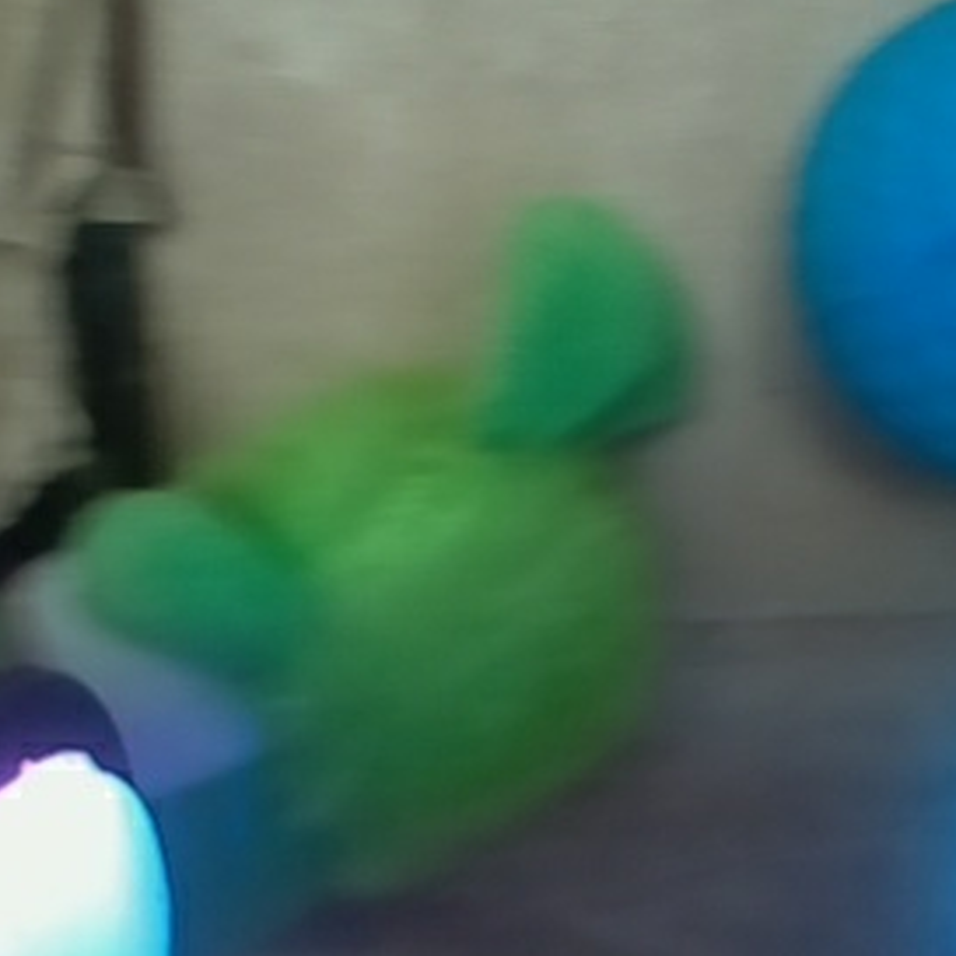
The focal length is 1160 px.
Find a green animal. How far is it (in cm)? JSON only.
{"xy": [414, 569], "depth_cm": 8.1}
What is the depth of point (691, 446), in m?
0.113
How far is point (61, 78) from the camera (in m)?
0.107
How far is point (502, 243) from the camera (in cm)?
11.1
